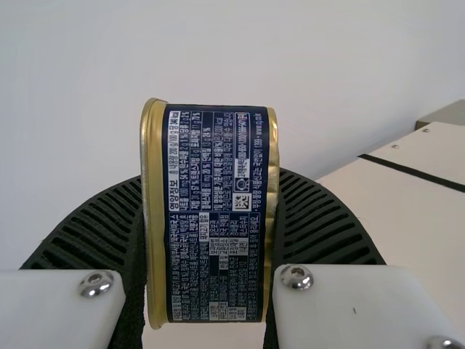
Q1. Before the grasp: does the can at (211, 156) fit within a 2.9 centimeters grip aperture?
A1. no

